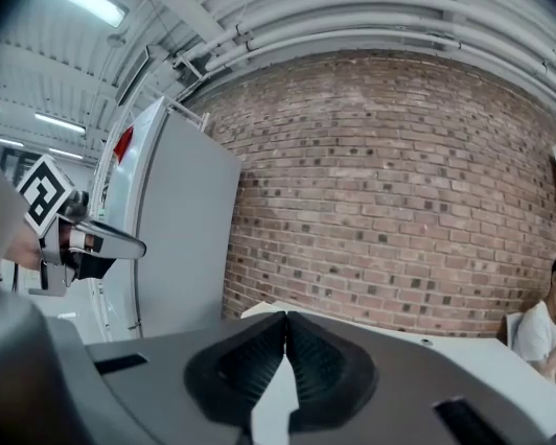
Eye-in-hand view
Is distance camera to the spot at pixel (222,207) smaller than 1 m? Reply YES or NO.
YES.
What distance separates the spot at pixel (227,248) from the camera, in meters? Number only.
0.904
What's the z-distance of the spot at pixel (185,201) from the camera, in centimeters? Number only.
61.7
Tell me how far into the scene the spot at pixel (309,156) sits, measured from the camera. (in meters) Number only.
0.817
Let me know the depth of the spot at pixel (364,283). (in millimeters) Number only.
623
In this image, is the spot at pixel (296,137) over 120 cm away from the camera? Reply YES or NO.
NO.
